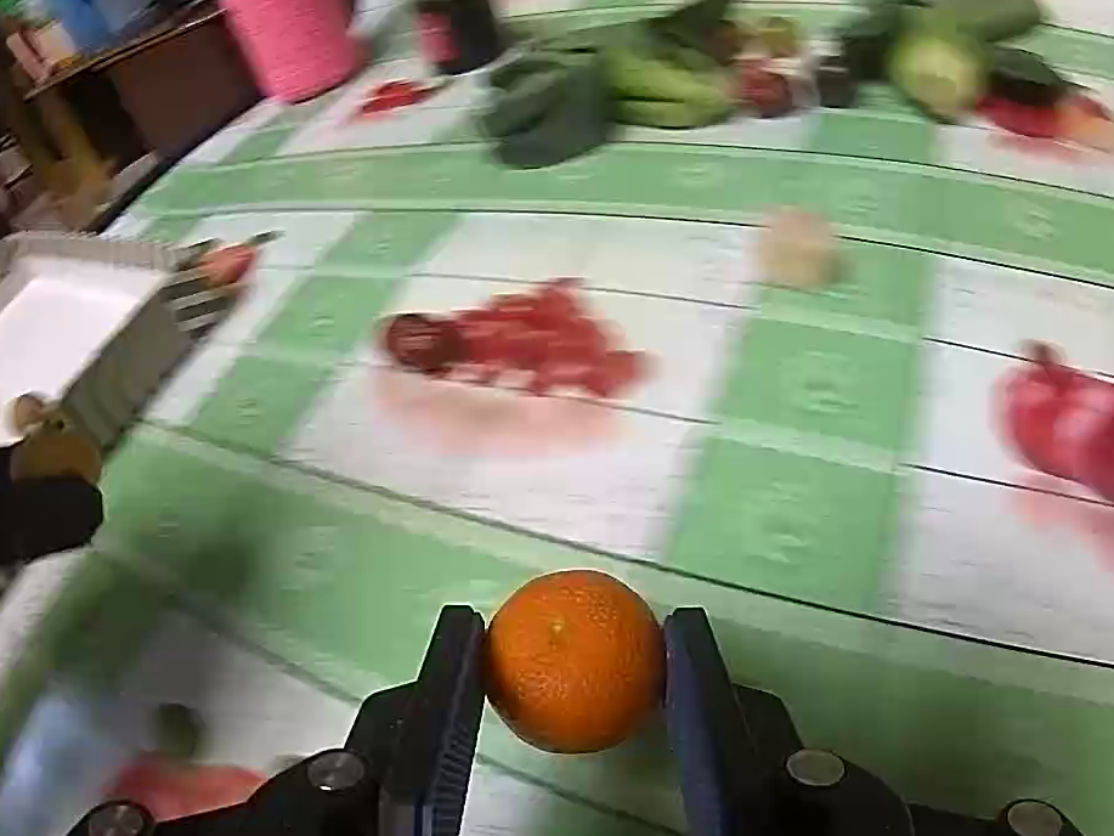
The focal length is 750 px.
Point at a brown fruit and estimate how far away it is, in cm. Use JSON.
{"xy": [54, 455], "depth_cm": 15.1}
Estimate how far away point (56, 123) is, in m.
1.669
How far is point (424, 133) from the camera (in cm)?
38.6
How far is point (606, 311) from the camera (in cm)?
24.8
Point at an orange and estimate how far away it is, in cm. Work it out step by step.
Location: (574, 661)
Edges: (575, 570), (575, 753)
Apparent size = 753 - 570 = 183 px
Physical size ≈ 2.9 cm
Depth = focal length * physical size / apparent size = 750 * 2.9 / 183 = 11.9 cm
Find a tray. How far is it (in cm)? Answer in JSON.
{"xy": [62, 318], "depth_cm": 34.7}
